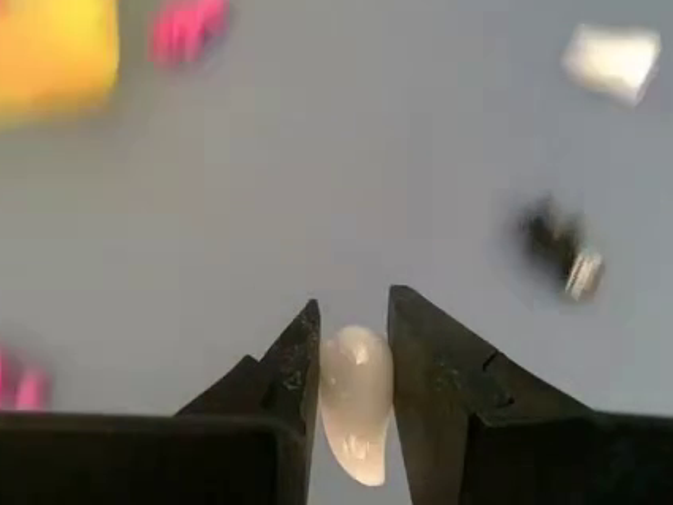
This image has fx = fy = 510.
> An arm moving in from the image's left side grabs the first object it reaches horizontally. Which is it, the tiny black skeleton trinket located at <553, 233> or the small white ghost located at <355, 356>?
The small white ghost.
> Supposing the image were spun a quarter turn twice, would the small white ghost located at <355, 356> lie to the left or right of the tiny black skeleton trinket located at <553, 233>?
Right.
